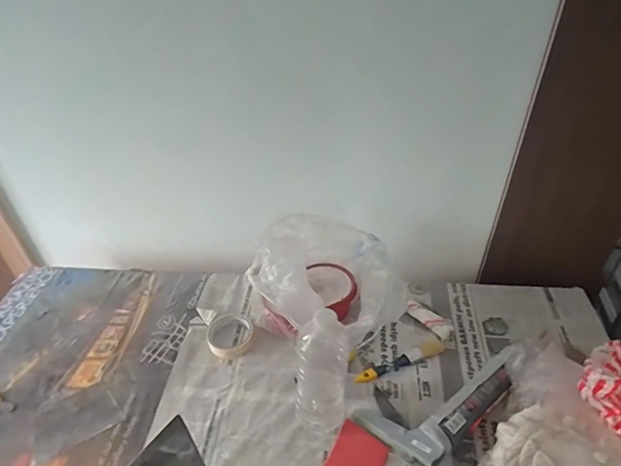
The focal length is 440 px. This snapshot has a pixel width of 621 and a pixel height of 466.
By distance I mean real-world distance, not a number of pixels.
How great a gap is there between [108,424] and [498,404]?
0.65 metres

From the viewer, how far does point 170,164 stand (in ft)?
3.61

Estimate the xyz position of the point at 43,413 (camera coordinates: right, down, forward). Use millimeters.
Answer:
(-461, 310, 754)

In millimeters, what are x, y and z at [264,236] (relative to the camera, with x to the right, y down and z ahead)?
(-87, 7, 832)

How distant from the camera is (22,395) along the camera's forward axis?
0.78m

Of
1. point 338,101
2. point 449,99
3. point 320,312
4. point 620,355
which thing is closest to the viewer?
point 320,312

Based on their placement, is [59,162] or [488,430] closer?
[488,430]

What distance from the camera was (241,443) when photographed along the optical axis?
0.70 metres

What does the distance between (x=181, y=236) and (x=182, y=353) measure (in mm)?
438

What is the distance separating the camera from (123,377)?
811mm

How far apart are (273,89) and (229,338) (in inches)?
21.51

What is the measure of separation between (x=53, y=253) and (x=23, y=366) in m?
0.41

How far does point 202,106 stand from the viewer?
0.99 m

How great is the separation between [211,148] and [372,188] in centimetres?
43.5

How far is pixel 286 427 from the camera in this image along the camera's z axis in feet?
2.36

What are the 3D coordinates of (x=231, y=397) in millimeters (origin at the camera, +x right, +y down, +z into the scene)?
(-138, 288, 768)

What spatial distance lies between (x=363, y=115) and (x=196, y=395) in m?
0.68

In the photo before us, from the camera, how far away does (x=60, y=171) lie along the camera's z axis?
42.24 inches

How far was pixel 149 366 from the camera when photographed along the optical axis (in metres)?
0.83

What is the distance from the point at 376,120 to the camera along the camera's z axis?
1.00 metres

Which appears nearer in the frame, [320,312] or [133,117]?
[320,312]

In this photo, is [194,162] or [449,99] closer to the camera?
[449,99]

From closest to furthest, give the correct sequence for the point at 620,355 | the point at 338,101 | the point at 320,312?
the point at 320,312
the point at 620,355
the point at 338,101
